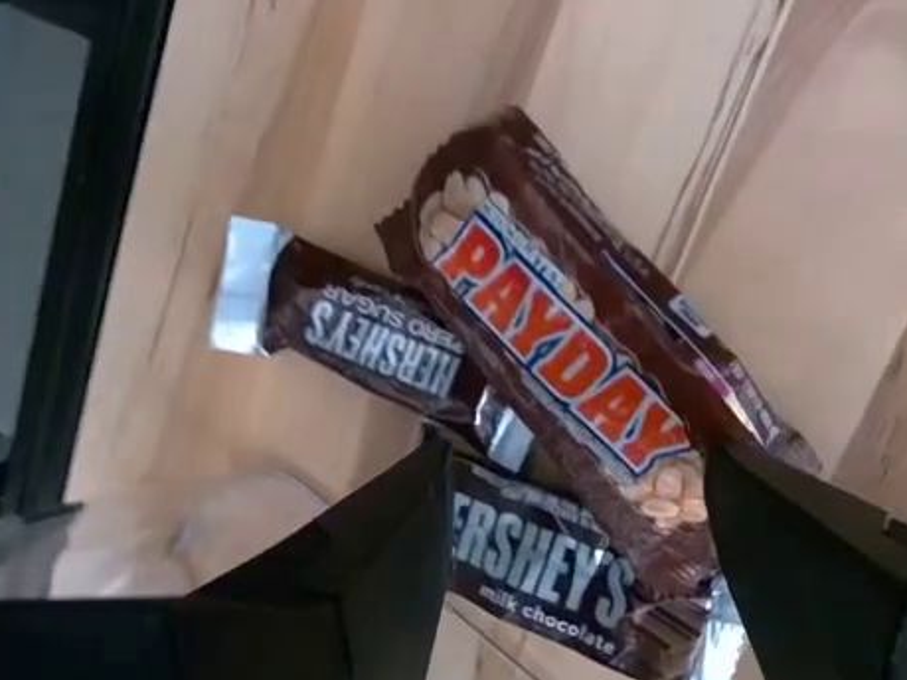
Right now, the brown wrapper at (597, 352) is 0.024 metres from the gripper tips.
